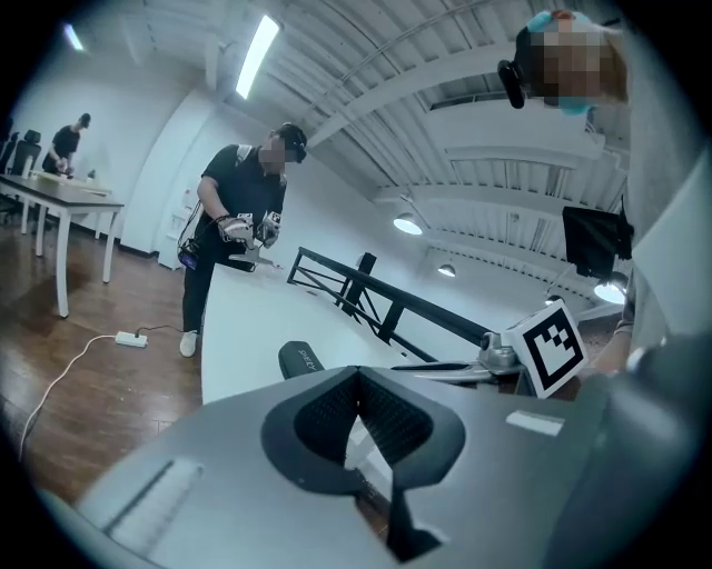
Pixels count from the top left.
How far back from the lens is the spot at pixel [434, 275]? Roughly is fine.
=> Its depth is about 503 centimeters.
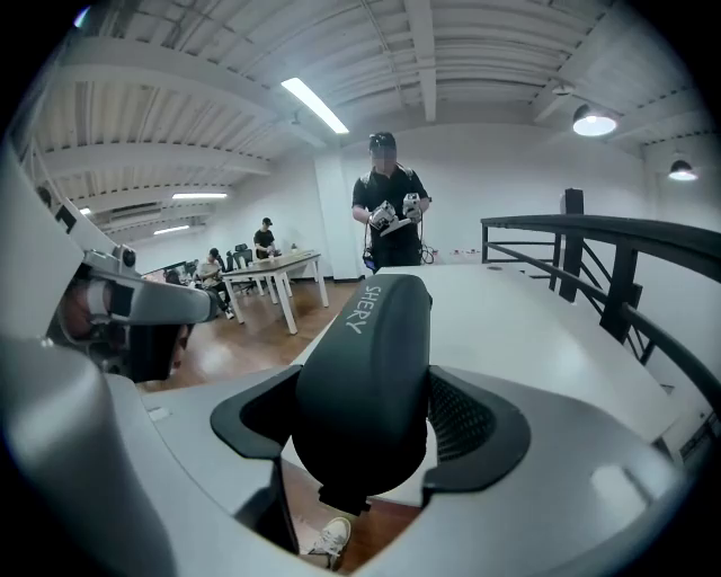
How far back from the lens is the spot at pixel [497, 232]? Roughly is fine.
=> Its depth is about 211 centimeters.
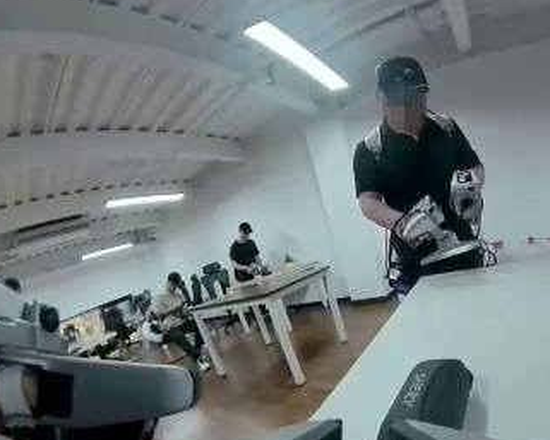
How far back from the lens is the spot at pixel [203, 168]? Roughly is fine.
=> Its depth is about 521 centimeters.
